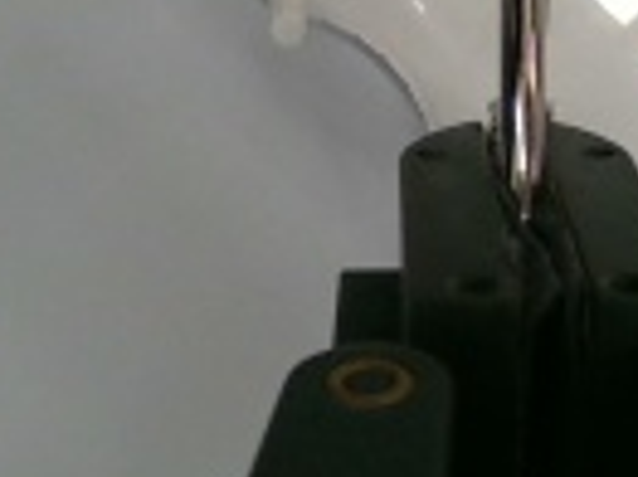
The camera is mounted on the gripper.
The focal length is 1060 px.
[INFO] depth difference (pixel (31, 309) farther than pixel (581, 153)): 23.3 cm
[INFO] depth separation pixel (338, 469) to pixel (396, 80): 25.2 cm
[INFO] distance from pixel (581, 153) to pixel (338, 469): 5.9 cm
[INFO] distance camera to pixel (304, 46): 32.2 cm
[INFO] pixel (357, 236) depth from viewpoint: 32.2 cm
